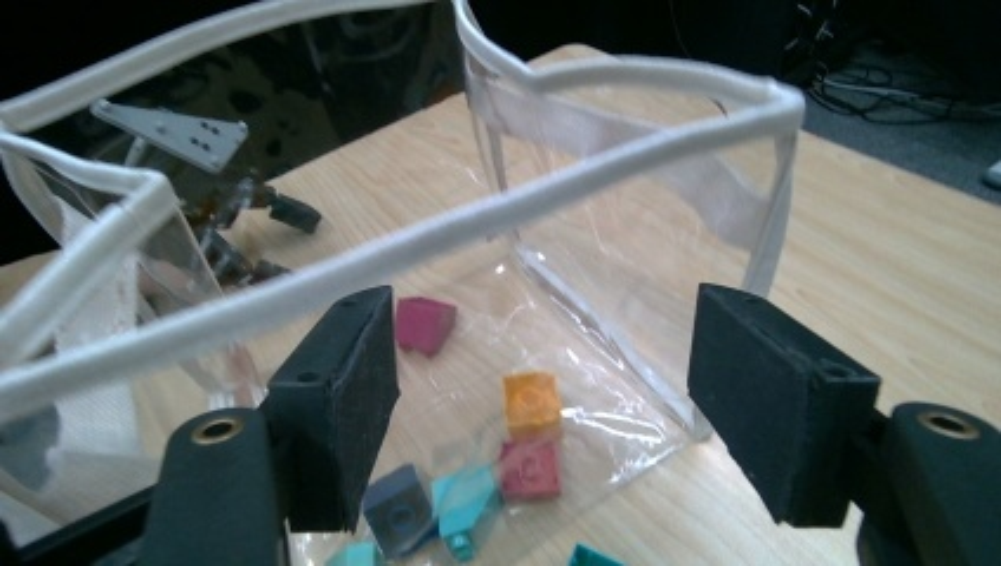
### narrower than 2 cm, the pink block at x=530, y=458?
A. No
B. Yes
A. No

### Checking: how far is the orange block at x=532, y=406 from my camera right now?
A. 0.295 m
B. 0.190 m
A. 0.295 m

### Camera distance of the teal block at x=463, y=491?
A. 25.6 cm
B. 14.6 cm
A. 25.6 cm

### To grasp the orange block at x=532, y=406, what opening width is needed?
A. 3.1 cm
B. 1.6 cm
A. 3.1 cm

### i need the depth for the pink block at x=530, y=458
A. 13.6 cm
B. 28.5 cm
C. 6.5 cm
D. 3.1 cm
B. 28.5 cm

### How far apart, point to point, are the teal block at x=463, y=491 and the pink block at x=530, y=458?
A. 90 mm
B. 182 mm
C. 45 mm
C. 45 mm

